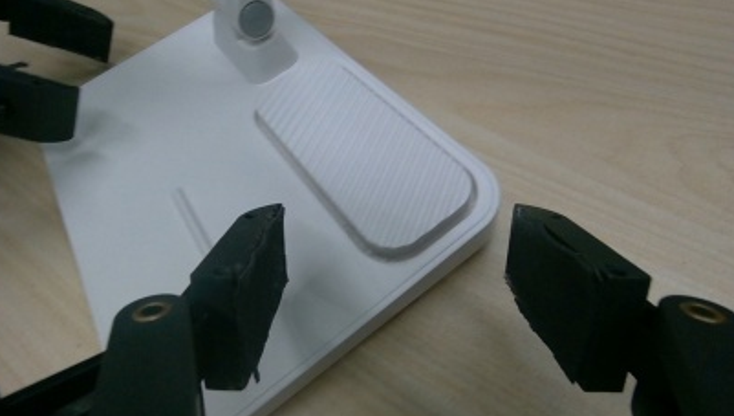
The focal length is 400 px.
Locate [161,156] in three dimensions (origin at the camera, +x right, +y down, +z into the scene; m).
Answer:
(-0.078, -0.020, 0.150)

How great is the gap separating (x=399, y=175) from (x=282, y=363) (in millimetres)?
67

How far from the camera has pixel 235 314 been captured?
66 millimetres

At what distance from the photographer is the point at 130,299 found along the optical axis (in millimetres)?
105

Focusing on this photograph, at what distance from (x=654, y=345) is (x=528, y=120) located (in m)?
0.107

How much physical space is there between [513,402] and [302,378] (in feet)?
0.184

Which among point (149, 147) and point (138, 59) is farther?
point (138, 59)

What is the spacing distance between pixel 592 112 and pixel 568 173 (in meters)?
0.031

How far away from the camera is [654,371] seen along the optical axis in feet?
0.206

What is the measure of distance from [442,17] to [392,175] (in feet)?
0.351

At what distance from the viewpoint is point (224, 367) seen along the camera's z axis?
6.9cm

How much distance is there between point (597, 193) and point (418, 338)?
77 mm

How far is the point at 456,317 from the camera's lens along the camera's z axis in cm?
11.8

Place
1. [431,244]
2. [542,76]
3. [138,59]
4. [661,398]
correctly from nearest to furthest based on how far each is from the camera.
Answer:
1. [661,398]
2. [431,244]
3. [542,76]
4. [138,59]

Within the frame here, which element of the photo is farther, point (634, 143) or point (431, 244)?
point (634, 143)

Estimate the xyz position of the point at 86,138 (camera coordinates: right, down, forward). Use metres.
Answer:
(-0.116, -0.029, 0.161)

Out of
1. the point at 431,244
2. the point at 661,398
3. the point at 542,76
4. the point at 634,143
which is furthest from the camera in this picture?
the point at 542,76

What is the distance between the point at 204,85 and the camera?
16.8cm

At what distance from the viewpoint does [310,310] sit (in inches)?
4.54

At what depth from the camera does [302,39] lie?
0.174m

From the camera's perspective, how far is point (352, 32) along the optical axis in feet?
0.645

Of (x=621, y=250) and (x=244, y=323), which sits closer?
(x=244, y=323)

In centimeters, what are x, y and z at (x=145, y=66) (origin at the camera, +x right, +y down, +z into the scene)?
(-10.3, -6.5, 18.1)
